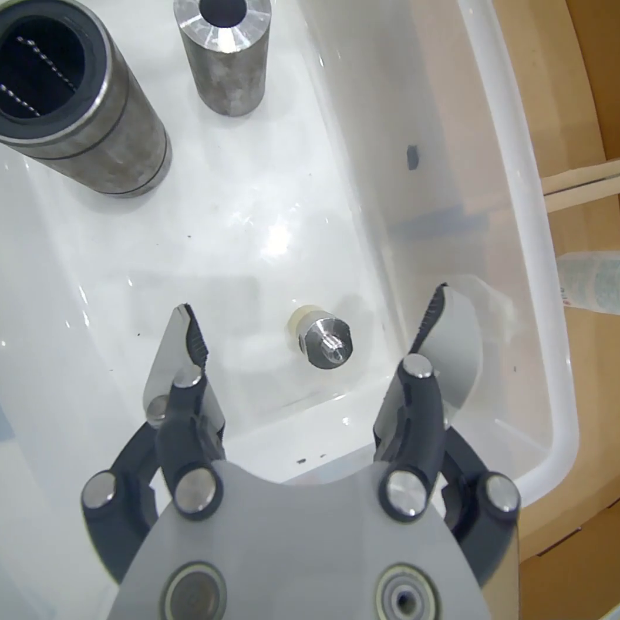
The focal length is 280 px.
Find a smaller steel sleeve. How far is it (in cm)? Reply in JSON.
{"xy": [228, 53], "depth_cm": 10.7}
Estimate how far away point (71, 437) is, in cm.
15.7
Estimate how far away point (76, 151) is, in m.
0.095
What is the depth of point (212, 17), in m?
0.106
